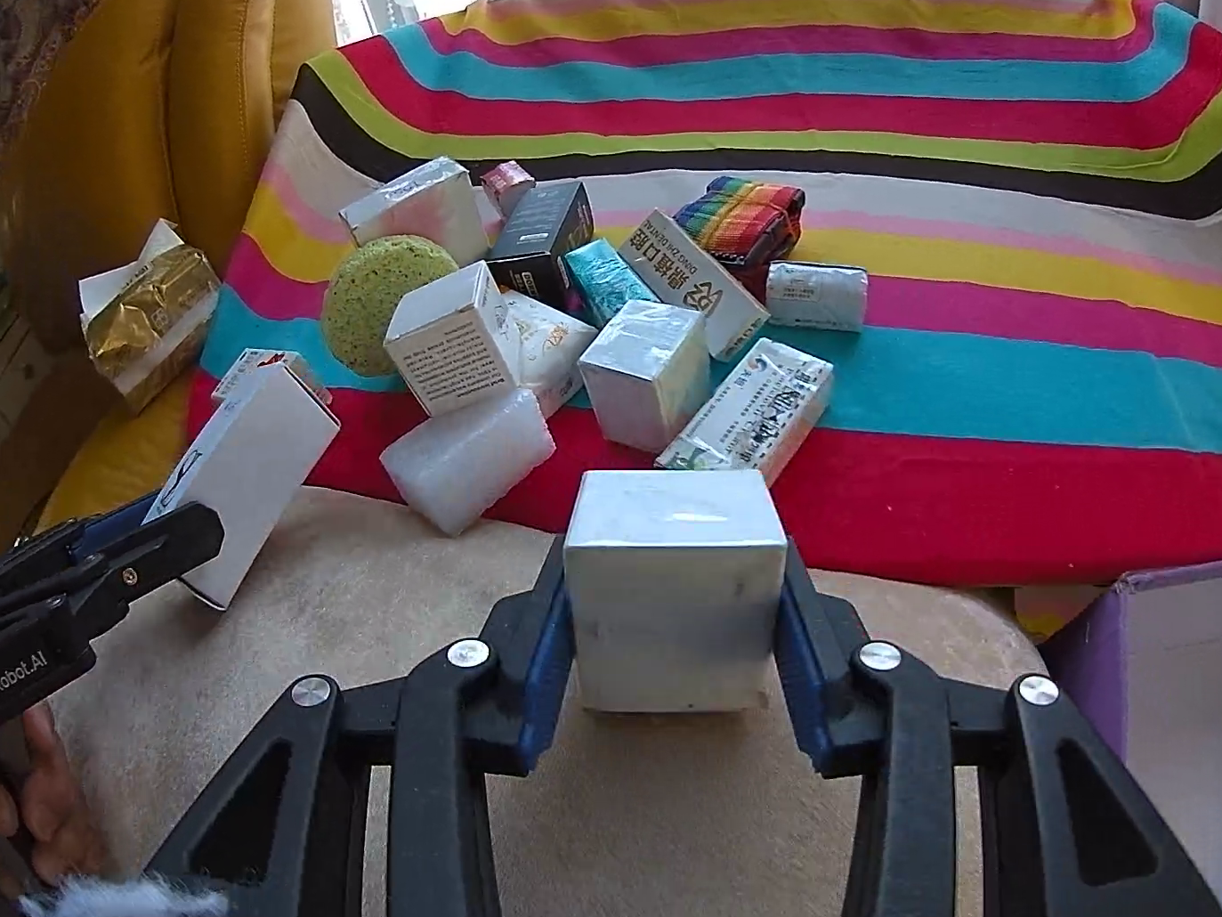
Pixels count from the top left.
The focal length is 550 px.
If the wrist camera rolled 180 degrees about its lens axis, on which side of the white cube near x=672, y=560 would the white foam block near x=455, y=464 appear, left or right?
right
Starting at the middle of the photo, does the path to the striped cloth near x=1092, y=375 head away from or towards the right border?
towards
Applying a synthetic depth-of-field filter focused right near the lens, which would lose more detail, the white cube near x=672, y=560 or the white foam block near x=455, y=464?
the white foam block
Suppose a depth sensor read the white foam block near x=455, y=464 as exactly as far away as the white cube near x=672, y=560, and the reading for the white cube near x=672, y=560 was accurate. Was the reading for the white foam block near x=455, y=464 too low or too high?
too low
